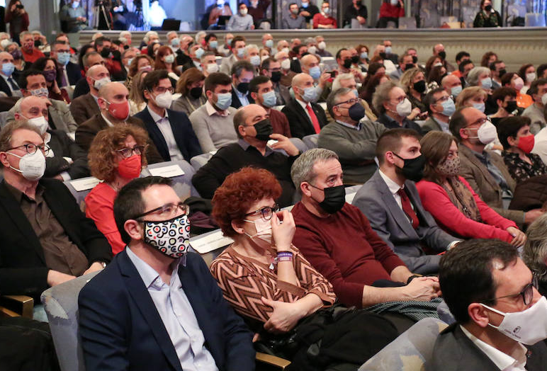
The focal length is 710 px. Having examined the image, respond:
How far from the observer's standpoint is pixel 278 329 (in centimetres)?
254

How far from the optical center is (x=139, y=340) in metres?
2.17

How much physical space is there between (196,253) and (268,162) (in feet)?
6.33

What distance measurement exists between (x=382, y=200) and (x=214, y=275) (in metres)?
1.15

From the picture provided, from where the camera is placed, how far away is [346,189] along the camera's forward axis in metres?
3.89

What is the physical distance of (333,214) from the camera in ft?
10.4

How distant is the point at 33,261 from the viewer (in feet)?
10.1

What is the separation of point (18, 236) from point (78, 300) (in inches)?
41.7

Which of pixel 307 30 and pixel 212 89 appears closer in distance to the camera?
pixel 212 89

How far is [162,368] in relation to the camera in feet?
7.21

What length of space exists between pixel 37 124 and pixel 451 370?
3.50 m

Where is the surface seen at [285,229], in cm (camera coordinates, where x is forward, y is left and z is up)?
(277, -5, -17)

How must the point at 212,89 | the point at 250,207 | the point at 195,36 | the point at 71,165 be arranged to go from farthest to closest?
the point at 195,36 → the point at 212,89 → the point at 71,165 → the point at 250,207

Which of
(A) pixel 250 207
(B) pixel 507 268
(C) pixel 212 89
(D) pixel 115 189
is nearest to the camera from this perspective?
(B) pixel 507 268

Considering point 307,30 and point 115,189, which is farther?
point 307,30

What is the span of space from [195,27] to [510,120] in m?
14.2

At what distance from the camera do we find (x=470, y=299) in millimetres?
1892

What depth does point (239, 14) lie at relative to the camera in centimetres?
1628

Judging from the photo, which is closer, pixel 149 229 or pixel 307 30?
pixel 149 229

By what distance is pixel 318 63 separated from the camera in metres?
8.62

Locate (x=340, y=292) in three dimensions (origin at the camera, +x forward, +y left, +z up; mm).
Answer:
(2943, -277, -443)

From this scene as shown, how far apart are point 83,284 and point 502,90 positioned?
507cm

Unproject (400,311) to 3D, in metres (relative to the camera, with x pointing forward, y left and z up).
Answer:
(2.58, -0.46, -0.46)
